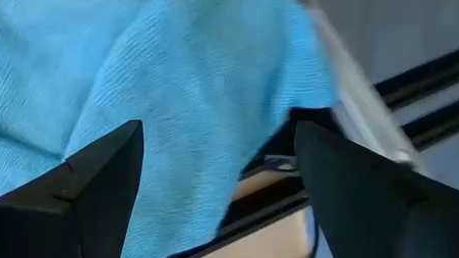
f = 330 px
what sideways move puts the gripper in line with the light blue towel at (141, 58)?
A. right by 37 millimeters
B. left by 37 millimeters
B
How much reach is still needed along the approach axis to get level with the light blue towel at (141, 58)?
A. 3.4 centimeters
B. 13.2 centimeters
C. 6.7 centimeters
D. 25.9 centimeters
C
